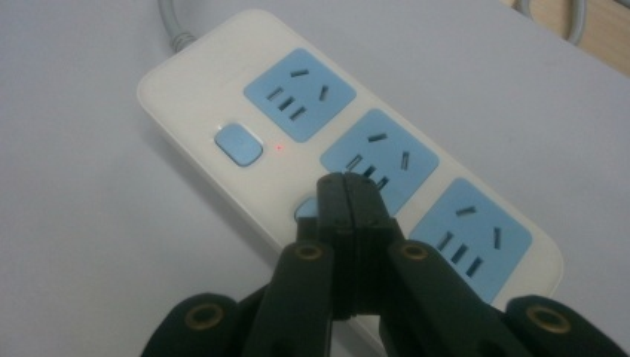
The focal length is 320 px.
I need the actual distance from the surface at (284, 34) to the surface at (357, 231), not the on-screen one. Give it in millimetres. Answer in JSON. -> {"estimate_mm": 103}
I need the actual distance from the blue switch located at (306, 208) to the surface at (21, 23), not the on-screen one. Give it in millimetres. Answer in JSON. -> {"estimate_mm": 187}
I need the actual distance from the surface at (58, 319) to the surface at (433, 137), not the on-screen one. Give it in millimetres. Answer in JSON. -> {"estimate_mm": 178}
